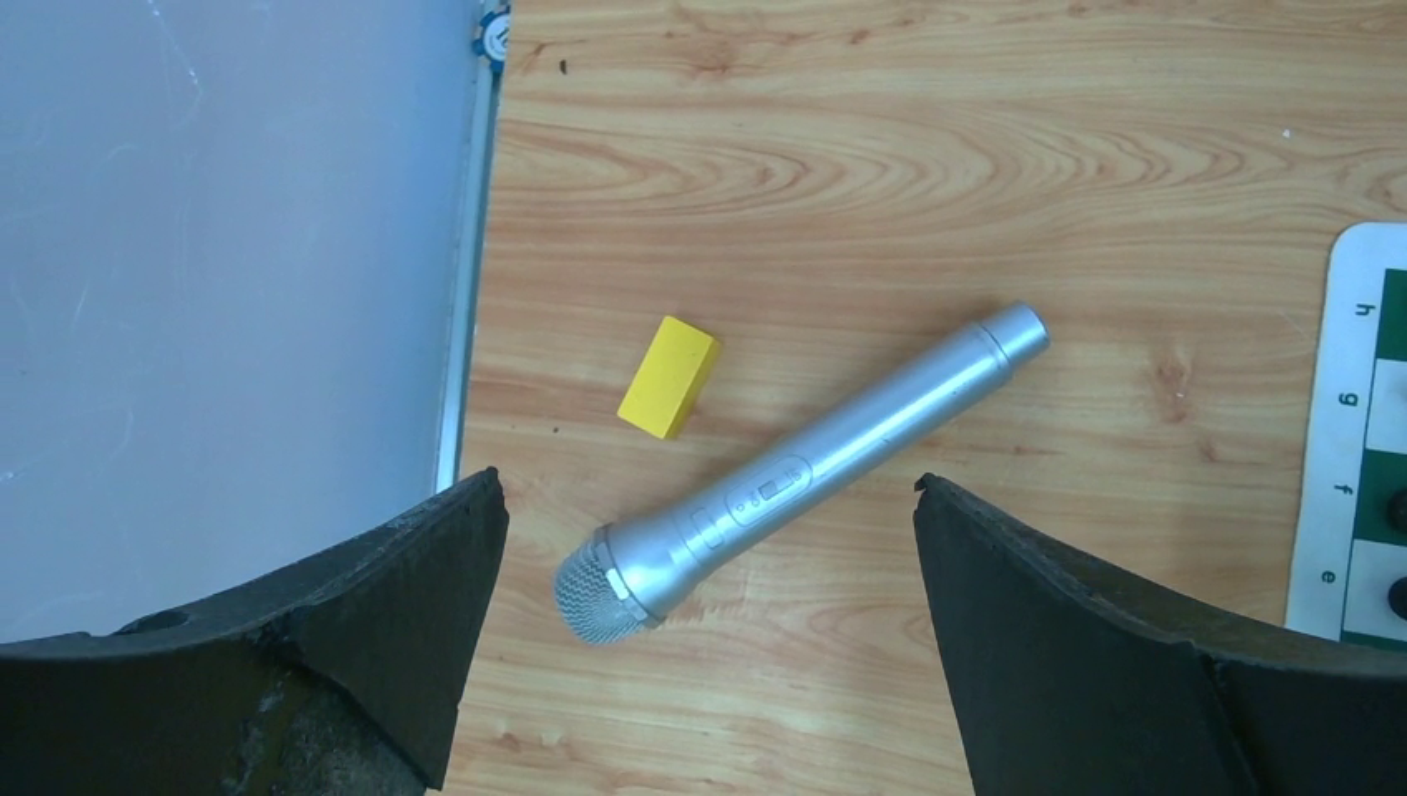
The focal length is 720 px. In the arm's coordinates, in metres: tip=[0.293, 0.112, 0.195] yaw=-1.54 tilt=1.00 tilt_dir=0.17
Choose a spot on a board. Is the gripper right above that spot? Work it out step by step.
Board: pixel (1351, 539)
Going straight down, the gripper lands at: (782, 480)
Offset right in the image ≈ 0.228 m
Offset up in the image ≈ -0.021 m
Image right, in the arm's axes = (cos(yaw), sin(yaw)) = (cos(-1.54), sin(-1.54)) = (0.031, -1.000)
Image up, in the arm's axes = (-sin(yaw), cos(yaw)) = (1.000, 0.031)
Move = offset right × image right + offset up × image up = 0.228 × (0.031, -1.000) + (-0.021) × (1.000, 0.031) = (-0.014, -0.229) m
Goal = tip + move = (0.293, 0.112) + (-0.014, -0.229) = (0.279, -0.117) m
Distance to move = √((-0.014)² + (-0.229)²) = 0.229 m
Lined up (within 0.02 m)? 0.229 ≥ 0.02, so no
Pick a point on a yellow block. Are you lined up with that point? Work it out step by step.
Yellow block: pixel (657, 405)
Going straight down, the gripper lands at: (782, 480)
Offset right in the image ≈ -0.055 m
Offset up in the image ≈ 0.031 m
Image right, in the arm's axes = (cos(yaw), sin(yaw)) = (cos(-1.54), sin(-1.54)) = (0.031, -1.000)
Image up, in the arm's axes = (-sin(yaw), cos(yaw)) = (1.000, 0.031)
Move = offset right × image right + offset up × image up = -0.055 × (0.031, -1.000) + 0.031 × (1.000, 0.031) = (0.029, 0.056) m
Goal = tip + move = (0.293, 0.112) + (0.029, 0.056) = (0.322, 0.168) m
Distance to move = √(0.029² + 0.056²) = 0.063 m
Lined up (within 0.02 m)? 0.063 ≥ 0.02, so no
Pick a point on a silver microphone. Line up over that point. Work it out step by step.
Silver microphone: pixel (632, 572)
Going straight down, the gripper lands at: (782, 480)
Offset right in the image ≈ -0.059 m
Offset up in the image ≈ -0.039 m
Image right, in the arm's axes = (cos(yaw), sin(yaw)) = (cos(-1.54), sin(-1.54)) = (0.031, -1.000)
Image up, in the arm's axes = (-sin(yaw), cos(yaw)) = (1.000, 0.031)
Move = offset right × image right + offset up × image up = -0.059 × (0.031, -1.000) + (-0.039) × (1.000, 0.031) = (-0.041, 0.058) m
Goal = tip + move = (0.293, 0.112) + (-0.041, 0.058) = (0.252, 0.170) m
Distance to move = √((-0.041)² + 0.058²) = 0.071 m
Already lined up (within 0.02 m)? 0.071 ≥ 0.02, so no
